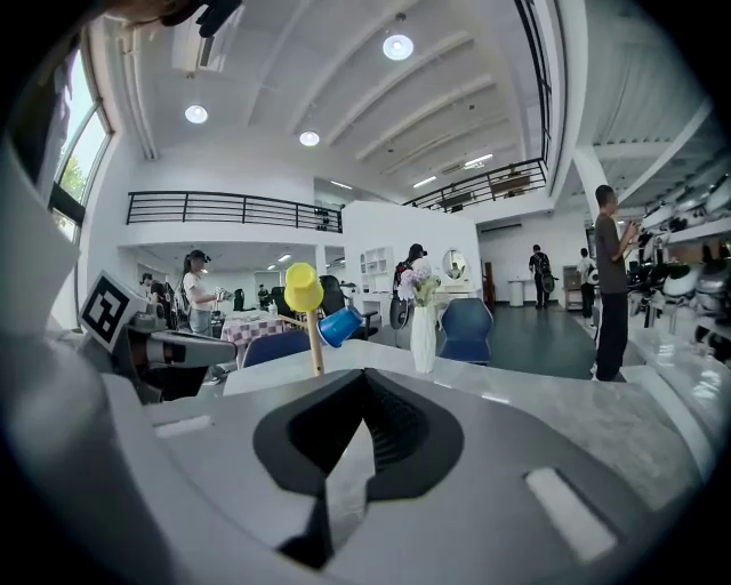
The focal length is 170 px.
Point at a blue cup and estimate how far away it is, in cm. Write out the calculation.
Location: (340, 327)
Edges: (322, 339), (357, 311)
Apparent size = sqrt((357 - 322)^2 + (339 - 311)^2) = 45 px
Actual size: about 8.9 cm
Distance = focal length * actual size / apparent size = 170 * 8.9 / 45 = 33.6 cm
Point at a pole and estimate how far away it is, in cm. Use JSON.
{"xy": [315, 347], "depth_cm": 34.8}
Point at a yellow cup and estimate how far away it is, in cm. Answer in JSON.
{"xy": [304, 288], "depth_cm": 26.0}
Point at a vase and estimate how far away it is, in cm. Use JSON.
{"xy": [424, 336], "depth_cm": 49.0}
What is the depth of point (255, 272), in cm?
697.1
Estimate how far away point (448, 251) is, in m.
3.23
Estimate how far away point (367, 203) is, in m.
4.71
